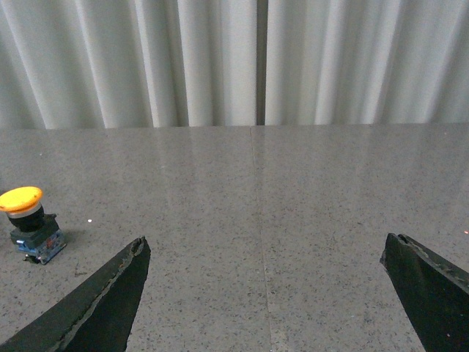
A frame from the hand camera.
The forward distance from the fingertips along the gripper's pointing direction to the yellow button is 151 millimeters.
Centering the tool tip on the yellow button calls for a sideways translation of 212 millimeters left.
